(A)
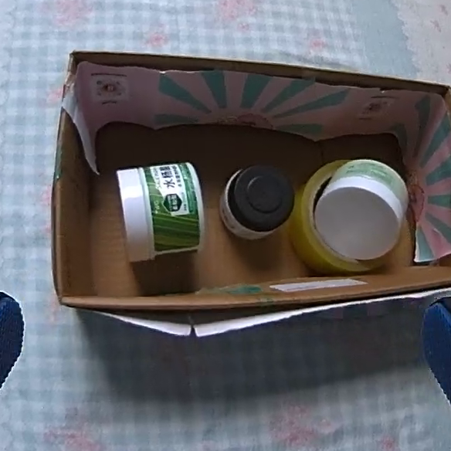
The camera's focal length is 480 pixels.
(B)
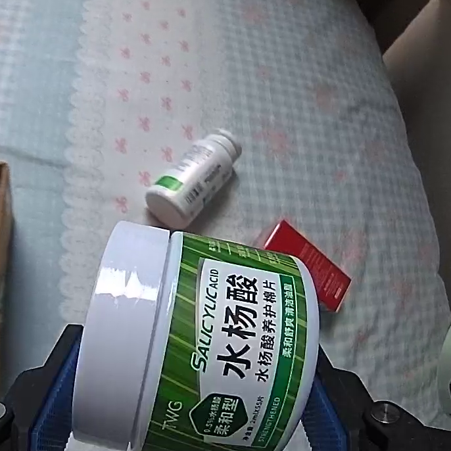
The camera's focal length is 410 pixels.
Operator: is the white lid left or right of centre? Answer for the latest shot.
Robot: left
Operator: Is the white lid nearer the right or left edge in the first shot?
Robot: right
